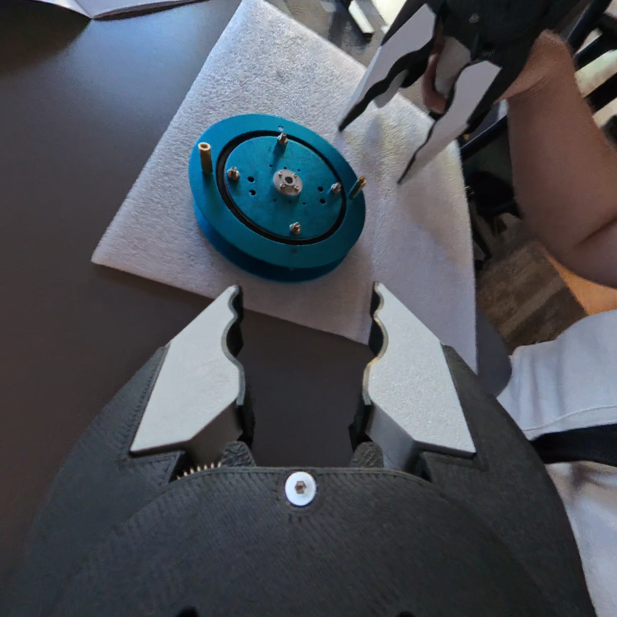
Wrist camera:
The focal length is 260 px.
depth reading for the surface at (105, 510) (cm):
5.1
camera proximity the surface at (271, 175) vs the surface at (373, 210):
surface at (271, 175)
the surface at (209, 415) camera depth (cm):
6.8
depth at the surface at (155, 178) (cm):
17.4
viewer distance to the surface at (455, 204) (cm):
26.8
estimated 3D distance, the surface at (455, 204) to the surface at (271, 175) (cm):
20.2
camera range to the surface at (233, 46) (cm):
22.9
d(the surface at (155, 178), the surface at (105, 510)) (cm):
18.7
